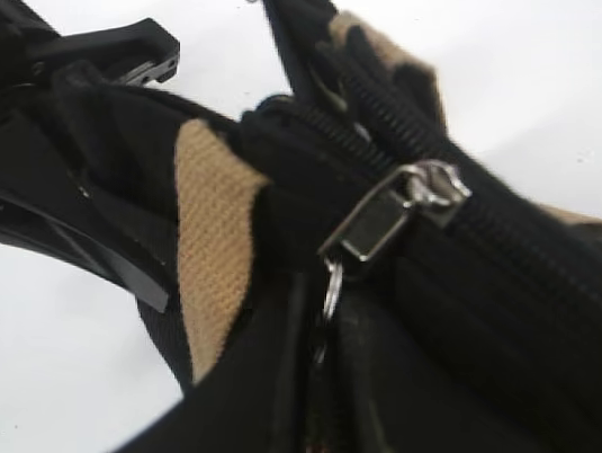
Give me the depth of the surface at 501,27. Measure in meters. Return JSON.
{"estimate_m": 0.353}
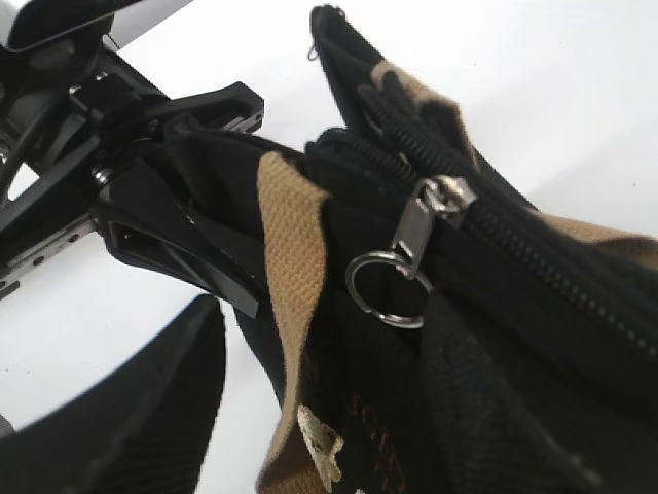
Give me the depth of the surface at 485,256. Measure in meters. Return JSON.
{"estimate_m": 0.105}
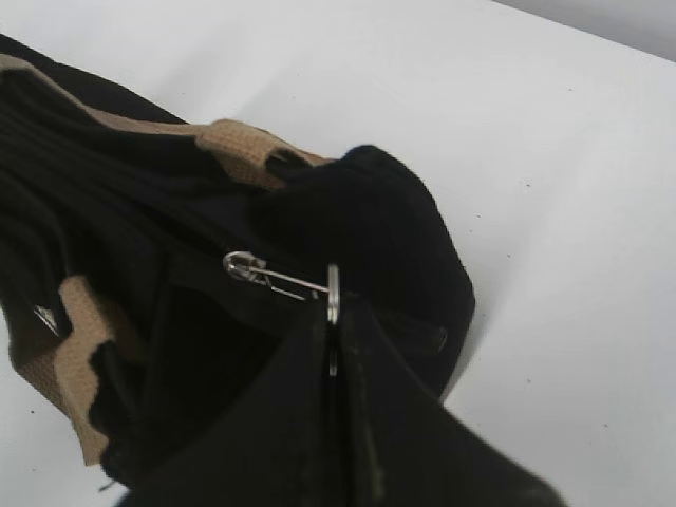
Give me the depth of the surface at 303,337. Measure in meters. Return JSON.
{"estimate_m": 0.098}
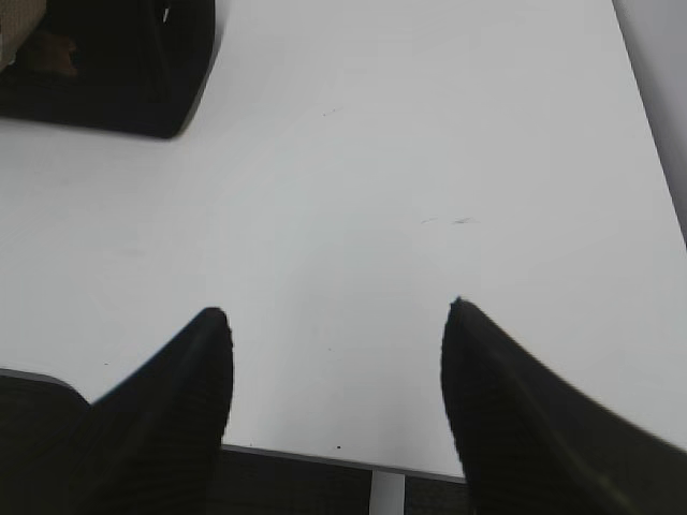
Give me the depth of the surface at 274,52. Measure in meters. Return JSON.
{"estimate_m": 0.472}
